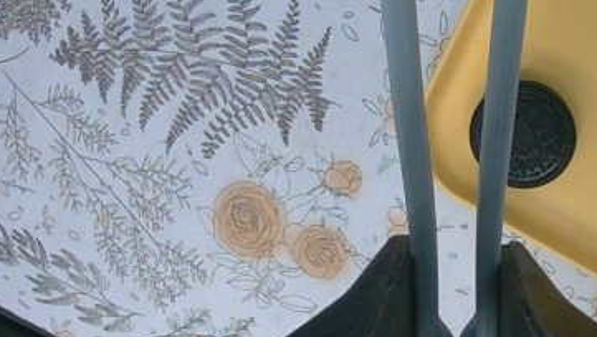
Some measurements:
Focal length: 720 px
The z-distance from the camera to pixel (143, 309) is 16.2 in.
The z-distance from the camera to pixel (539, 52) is 11.6 in.
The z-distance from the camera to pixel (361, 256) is 13.8 in.
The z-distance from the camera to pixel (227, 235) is 15.0 in.
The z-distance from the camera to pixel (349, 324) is 3.8 in.
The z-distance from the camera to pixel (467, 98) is 12.2 in.
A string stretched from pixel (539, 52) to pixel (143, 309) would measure 9.9 in.
